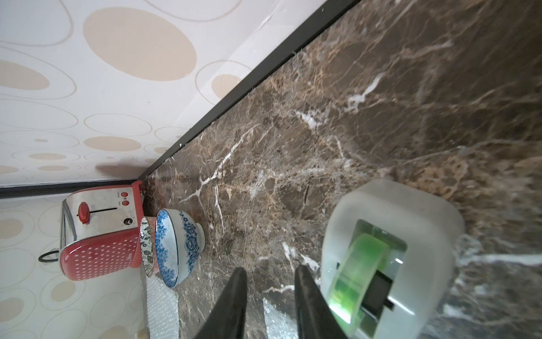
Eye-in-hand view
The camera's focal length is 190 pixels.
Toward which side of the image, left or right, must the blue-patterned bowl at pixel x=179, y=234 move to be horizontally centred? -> Right.
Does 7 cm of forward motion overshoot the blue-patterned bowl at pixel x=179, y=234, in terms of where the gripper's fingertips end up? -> No.
